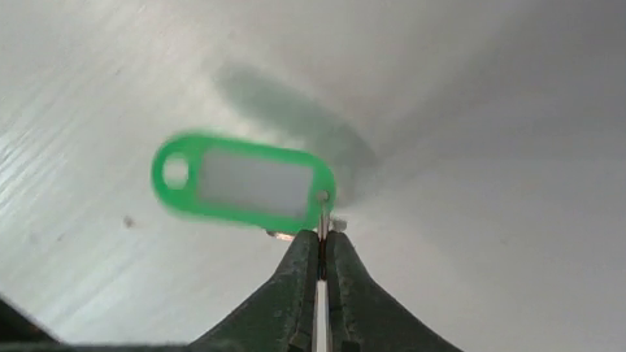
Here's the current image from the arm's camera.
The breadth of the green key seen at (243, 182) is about 0.9 inches.
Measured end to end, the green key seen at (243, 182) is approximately 2.2 inches.
